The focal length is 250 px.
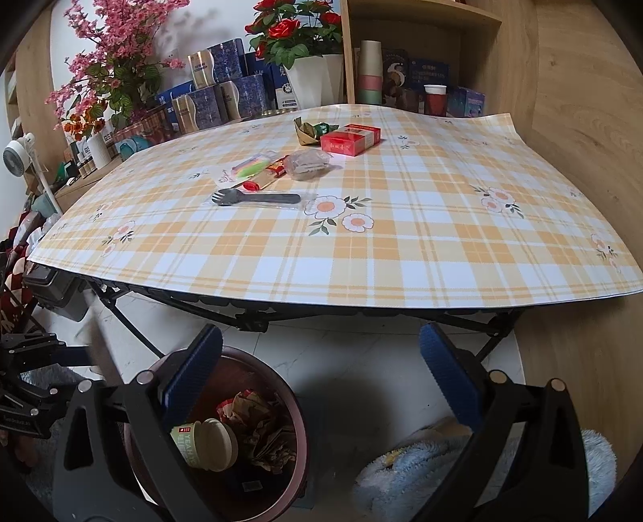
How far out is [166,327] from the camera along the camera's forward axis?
0.711 metres

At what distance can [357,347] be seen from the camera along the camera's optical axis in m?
0.641

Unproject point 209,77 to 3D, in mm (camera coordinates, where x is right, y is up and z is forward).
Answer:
(-419, 671, 667)

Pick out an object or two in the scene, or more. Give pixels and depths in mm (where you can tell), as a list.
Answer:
- black spork [257,199]: 252 mm
- shelf [402,80]: 629 mm
- plaid table [402,241]: 189 mm
- clear bag [308,165]
- bin [295,410]: 234 mm
- red box [352,139]: 313 mm

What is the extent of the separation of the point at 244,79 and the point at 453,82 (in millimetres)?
766

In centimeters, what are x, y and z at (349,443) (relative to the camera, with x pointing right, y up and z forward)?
(6.4, -43.4, 45.7)

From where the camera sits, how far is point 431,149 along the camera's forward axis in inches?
13.06

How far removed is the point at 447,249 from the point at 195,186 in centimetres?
31.8

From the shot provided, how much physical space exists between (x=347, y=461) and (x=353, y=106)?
2.855 ft

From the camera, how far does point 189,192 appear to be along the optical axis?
0.964 feet

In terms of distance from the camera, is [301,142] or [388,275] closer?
[388,275]

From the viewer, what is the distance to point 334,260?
0.592 feet

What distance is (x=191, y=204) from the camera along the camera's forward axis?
26.8 cm

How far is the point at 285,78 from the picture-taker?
722mm

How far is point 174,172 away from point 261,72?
2.071 feet

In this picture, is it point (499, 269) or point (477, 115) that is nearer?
point (499, 269)

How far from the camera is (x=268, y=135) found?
0.448m

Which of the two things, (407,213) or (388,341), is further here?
(388,341)
